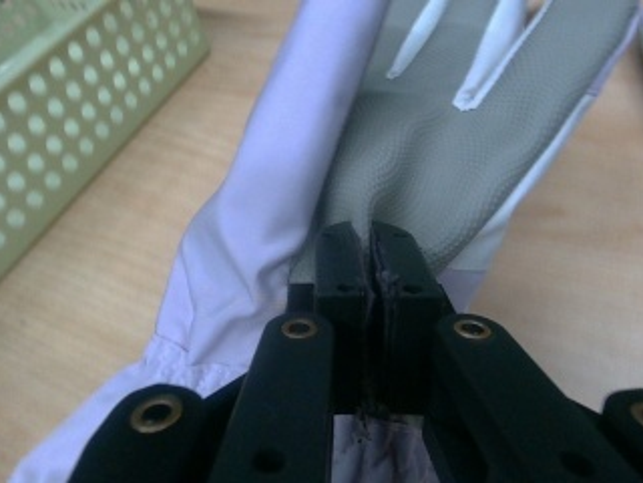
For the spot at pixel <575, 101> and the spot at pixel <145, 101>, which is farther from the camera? spot at pixel <145, 101>
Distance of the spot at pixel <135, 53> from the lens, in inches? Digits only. 11.2
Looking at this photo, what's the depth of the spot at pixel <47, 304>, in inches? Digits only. 9.4
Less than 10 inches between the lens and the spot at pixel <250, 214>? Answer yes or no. yes
